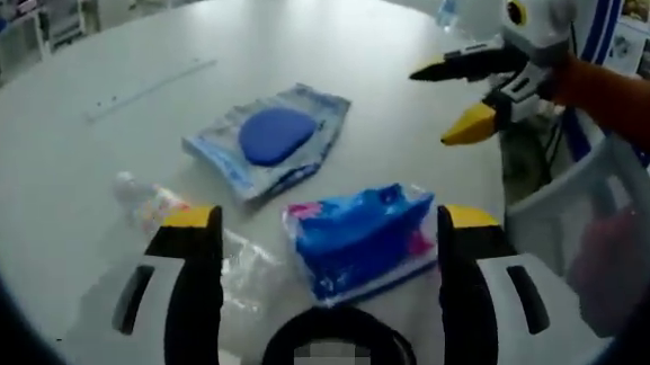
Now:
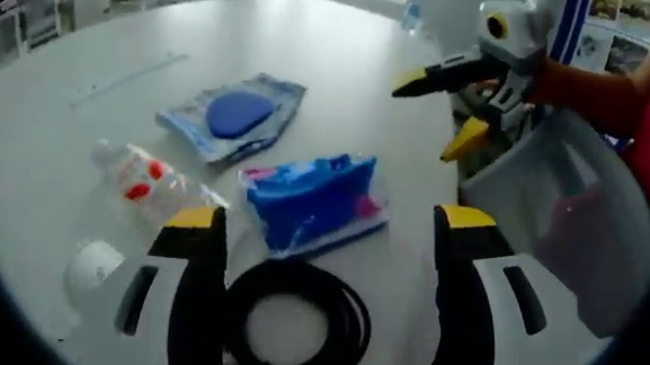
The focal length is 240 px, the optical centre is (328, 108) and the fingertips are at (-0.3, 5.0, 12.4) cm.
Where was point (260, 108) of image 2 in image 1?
[301, 128]
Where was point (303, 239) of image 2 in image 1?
[351, 284]
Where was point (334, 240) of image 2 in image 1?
[383, 284]
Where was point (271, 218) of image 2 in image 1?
[319, 268]
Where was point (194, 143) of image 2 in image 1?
[227, 176]
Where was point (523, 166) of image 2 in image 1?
[570, 197]
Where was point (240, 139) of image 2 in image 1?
[280, 166]
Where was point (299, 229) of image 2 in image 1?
[346, 273]
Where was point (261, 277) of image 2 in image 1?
[304, 324]
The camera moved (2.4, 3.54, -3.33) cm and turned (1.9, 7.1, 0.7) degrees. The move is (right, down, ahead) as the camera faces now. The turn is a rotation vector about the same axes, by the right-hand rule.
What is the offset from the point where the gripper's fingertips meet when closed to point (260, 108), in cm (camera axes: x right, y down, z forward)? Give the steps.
In image 1: (301, 128)
Lens distortion: small
Without the rotation = (301, 128) rotated by (-1.9, -7.1, -0.7) degrees = (270, 137)
Parallax in y = 137 - 108 = 29 px
Pixels from centre = 137 - 108 = 29 px
Depth = (focal length × move down - pixels from centre × move ahead) / parallax = (240 × 3.54 - 29 × (-3.33)) / 29 = (849.6 - (-96.57)) / 29 = 946.17 / 29 = 32.6 cm
Right of the camera ≈ -9.5 cm
Down from the camera ≈ 0.0 cm
From the fingertips = (right, down, depth) - fingertips = (-9.5, 0.0, 32.6) - (-0.3, 5.0, 12.4) = (-9.2, -5.0, 20.2) cm
Would closing now pinch that exact spot? no
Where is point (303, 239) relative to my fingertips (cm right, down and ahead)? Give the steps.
In image 1: (351, 284)
Lens distortion: too large to triangulate
Depth ≈ 18.4 cm
Right of the camera ≈ -2.1 cm
Down from the camera ≈ 11.3 cm
From the fingertips = (right, down, depth) - fingertips = (-2.1, 11.3, 18.4) - (-0.3, 5.0, 12.4) = (-1.8, 6.3, 6.0) cm
Would closing now pinch that exact spot? no
